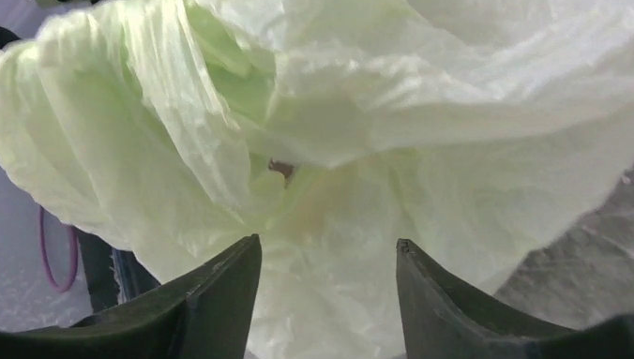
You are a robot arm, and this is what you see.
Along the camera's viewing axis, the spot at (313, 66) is 11.6 cm out.
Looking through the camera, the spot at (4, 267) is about 56.0 cm away.
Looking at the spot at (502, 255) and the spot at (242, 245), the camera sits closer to the spot at (242, 245).
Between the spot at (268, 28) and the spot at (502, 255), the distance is 12.8 cm.
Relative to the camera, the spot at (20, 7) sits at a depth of 64.9 cm.
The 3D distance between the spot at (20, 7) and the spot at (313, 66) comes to 73.2 cm.
